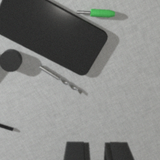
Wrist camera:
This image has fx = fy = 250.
Measured in 3D, the distance from the phone at pixel (48, 29) to the plug at pixel (98, 13) is 68 millimeters.
Between the phone at pixel (48, 29) and the spot at pixel (97, 118), the one lying at greater depth is the spot at pixel (97, 118).
The distance between the lens and the spot at pixel (61, 159) is 407 millimeters.
